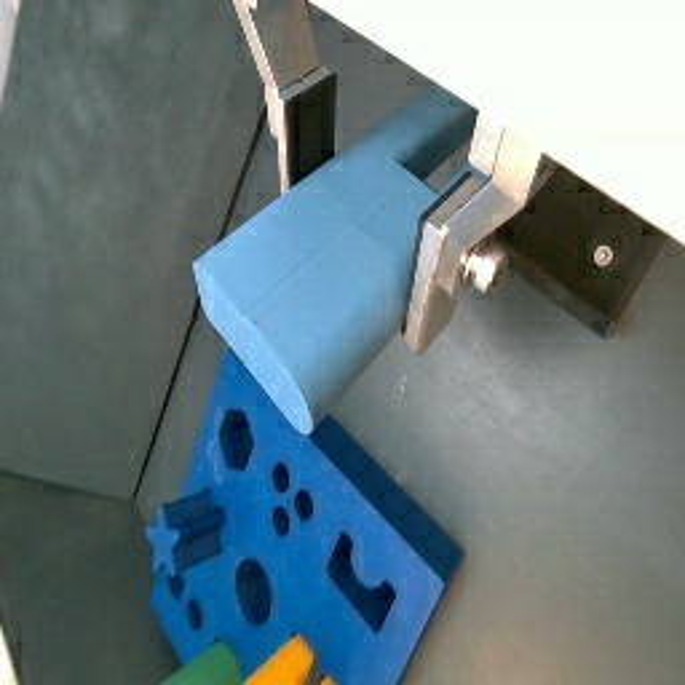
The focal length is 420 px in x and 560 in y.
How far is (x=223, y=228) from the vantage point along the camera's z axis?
44.7 centimetres

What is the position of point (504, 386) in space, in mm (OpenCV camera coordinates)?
(120, 22, 294)

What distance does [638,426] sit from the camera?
253mm

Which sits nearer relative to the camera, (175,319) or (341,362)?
(341,362)

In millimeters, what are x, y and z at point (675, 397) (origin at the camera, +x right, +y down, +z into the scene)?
(200, 23, 243)

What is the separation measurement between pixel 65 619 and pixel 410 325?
1.532ft

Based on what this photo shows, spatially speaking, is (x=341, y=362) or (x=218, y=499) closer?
(x=341, y=362)

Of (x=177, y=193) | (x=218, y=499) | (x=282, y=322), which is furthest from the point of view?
(x=177, y=193)

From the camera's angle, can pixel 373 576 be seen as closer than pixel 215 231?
Yes

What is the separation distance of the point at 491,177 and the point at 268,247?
0.226 feet

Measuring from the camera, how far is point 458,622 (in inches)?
12.22

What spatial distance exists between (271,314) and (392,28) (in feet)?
0.215

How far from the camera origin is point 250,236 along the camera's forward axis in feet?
0.455

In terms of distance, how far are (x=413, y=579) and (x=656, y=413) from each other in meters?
0.167

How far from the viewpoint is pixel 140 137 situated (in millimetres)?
398

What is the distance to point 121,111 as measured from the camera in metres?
0.388

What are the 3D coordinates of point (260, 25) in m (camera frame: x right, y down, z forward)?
(-0.023, -0.074, 0.128)

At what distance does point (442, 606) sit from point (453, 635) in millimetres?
17

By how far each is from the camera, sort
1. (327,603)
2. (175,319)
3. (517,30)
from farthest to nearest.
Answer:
(175,319) > (327,603) > (517,30)

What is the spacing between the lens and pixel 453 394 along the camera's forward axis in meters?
0.314

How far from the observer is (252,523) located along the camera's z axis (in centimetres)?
35.5

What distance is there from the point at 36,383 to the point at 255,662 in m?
0.332

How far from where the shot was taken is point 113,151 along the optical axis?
0.398m
